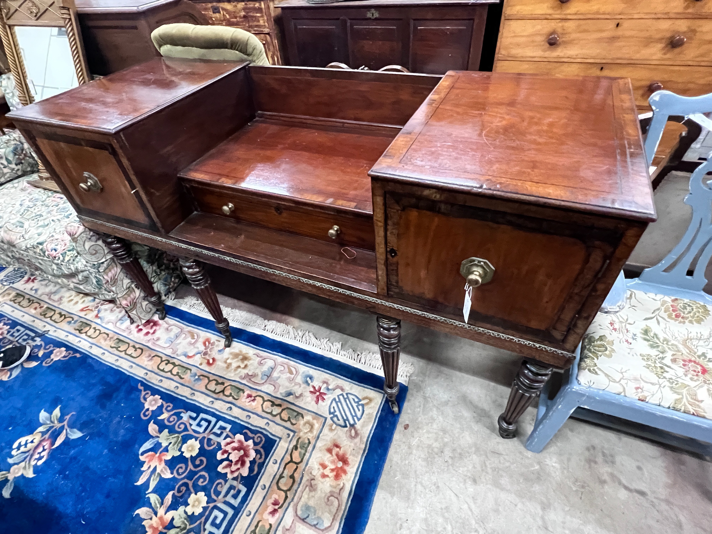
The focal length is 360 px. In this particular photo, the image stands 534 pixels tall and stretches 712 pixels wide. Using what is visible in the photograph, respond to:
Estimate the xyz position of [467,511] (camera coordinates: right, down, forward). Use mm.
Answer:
(321, 703, 1047)

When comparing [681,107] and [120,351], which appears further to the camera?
[120,351]

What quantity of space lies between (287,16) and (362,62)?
0.50 meters

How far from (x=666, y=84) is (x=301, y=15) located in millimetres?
1837

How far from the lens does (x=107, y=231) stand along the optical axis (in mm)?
1215

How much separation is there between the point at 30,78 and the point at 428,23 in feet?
6.30

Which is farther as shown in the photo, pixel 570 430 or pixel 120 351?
pixel 120 351

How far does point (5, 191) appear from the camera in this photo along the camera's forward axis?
1765 millimetres

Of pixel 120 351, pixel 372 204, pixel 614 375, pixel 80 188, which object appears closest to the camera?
pixel 372 204

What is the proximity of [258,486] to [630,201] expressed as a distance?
1.20 metres

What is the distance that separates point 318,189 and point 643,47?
166cm

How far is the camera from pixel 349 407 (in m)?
1.29

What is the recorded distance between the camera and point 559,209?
544 mm

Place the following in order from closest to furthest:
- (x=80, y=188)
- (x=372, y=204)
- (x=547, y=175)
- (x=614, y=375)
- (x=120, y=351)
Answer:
(x=547, y=175) → (x=372, y=204) → (x=614, y=375) → (x=80, y=188) → (x=120, y=351)

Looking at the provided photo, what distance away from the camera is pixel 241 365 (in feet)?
4.75

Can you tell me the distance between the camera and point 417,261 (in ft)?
2.41

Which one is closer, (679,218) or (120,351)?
(679,218)

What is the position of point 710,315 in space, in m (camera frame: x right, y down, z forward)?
(0.92, 0.13, 0.94)

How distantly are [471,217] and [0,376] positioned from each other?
191 centimetres

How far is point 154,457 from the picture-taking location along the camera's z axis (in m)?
1.20

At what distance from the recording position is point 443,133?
0.72 meters

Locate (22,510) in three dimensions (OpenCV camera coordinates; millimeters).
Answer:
(-1018, 743, 1111)

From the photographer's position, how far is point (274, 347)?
1.50 metres
